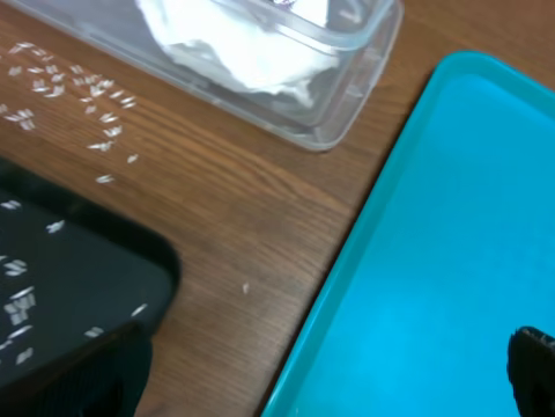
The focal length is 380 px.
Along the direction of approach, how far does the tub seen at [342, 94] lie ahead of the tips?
23.4 cm
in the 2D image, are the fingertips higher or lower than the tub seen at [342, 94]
lower
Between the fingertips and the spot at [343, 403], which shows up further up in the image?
the fingertips
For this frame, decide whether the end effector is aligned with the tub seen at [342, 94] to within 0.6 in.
no
